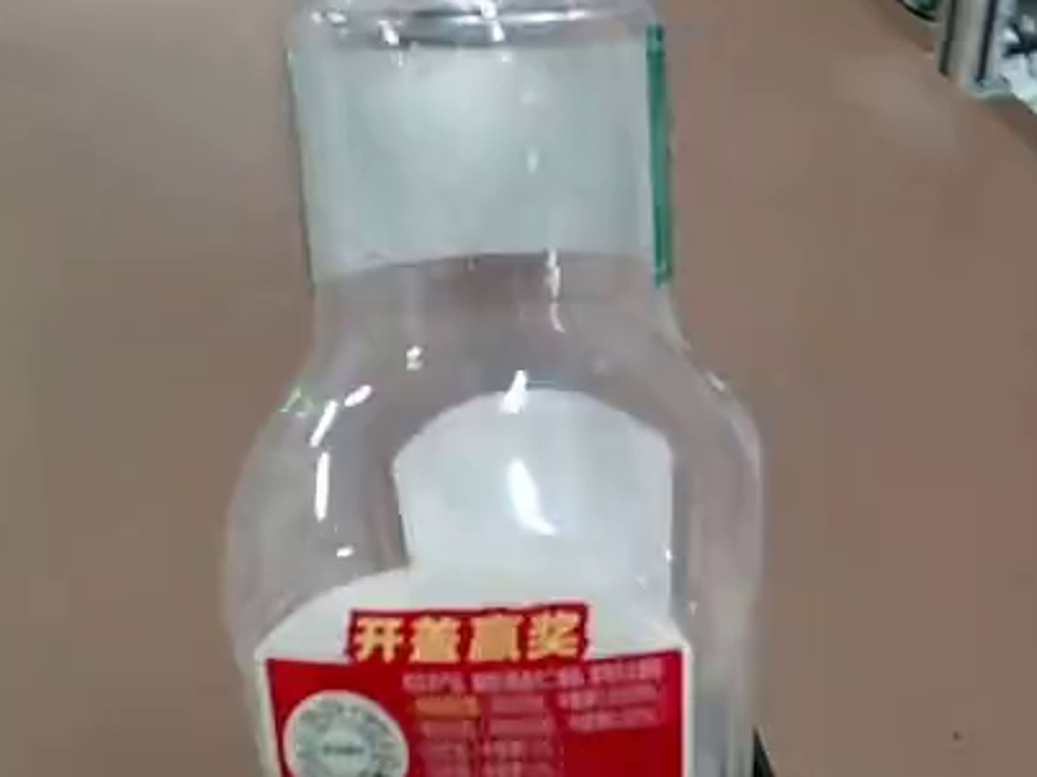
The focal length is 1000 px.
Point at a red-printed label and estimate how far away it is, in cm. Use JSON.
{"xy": [510, 775], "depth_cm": 9.6}
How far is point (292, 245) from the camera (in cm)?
70.5
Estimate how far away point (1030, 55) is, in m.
0.788
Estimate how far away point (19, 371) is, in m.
0.638
